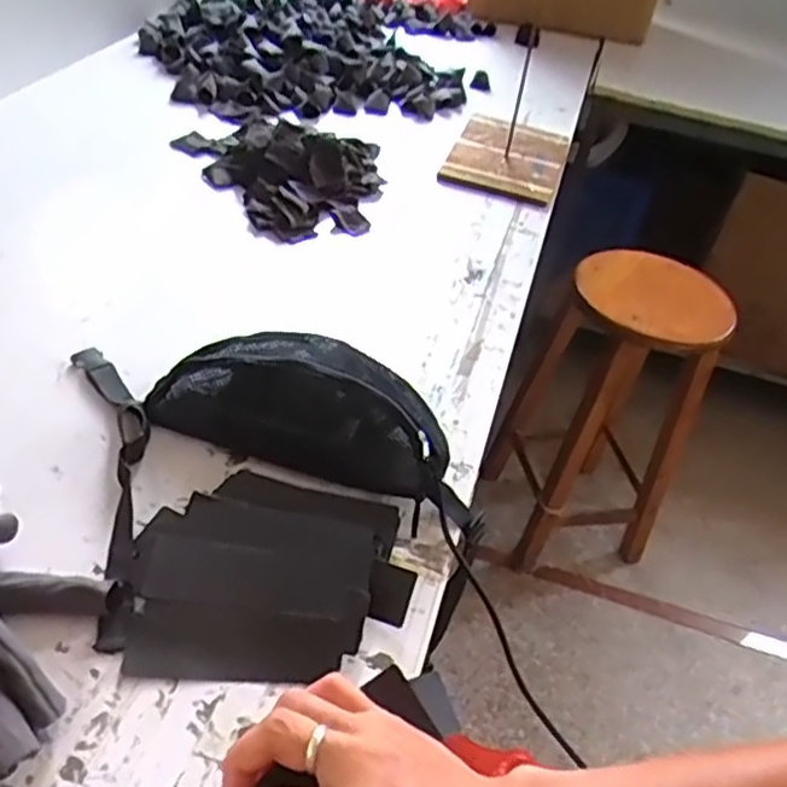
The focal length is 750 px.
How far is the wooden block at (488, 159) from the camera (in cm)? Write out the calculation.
Endpoints: (451, 147), (562, 176)
Real size ~ 19.0 cm
Apparent size = sqrt((562 - 451)**2 + (176 - 147)**2) = 115 px
Distance = focal length * real size / apparent size = 750 * 19.0 / 115 = 123.9 cm
